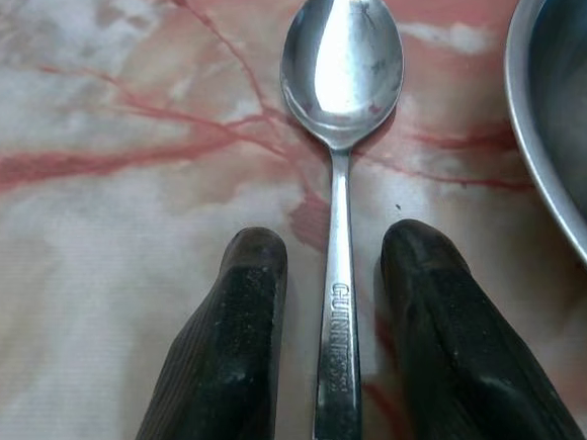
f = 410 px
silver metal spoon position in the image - [336, 182]
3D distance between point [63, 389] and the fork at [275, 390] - Not in frame.
